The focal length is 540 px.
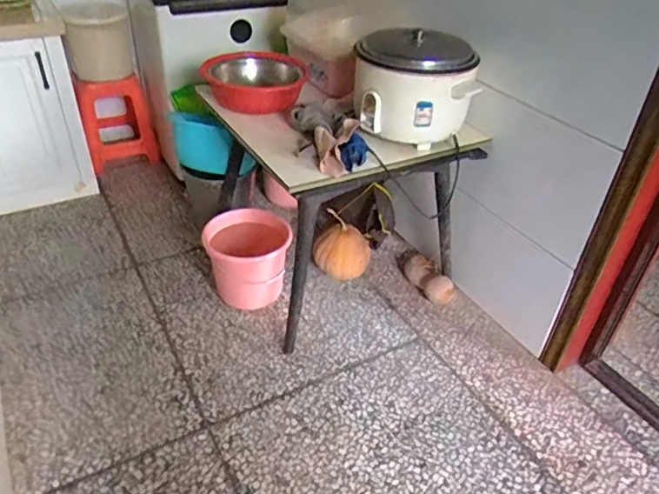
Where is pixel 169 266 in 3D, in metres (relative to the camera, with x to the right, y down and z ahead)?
(-0.626, 0.076, 2.113)

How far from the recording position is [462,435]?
158.1 centimetres

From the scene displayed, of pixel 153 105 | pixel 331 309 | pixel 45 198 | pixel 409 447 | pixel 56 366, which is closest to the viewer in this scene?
pixel 409 447

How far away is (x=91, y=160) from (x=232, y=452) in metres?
1.485

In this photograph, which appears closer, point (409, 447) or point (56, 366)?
point (409, 447)

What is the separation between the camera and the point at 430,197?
5.930 feet

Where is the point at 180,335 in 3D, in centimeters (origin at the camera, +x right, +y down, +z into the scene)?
(-50.7, 30.0, 184.4)

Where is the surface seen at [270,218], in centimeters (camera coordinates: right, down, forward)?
(-20.7, -10.0, 191.1)

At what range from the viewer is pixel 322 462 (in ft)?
4.922

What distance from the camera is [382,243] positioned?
2.170 meters

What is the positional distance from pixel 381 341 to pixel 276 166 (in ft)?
2.353

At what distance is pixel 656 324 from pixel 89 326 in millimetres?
1920

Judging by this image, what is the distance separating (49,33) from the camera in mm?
2023

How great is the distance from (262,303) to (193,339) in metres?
0.264

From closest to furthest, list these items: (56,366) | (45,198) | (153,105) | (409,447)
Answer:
(409,447) → (56,366) → (45,198) → (153,105)

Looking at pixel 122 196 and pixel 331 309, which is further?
pixel 122 196

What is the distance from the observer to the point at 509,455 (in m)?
1.512

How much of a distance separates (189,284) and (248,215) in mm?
392

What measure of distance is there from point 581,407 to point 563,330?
23.1 cm

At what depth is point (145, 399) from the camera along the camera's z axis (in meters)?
1.637

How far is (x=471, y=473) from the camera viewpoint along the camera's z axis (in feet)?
4.826

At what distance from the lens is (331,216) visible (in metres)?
2.008

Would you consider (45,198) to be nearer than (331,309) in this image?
No
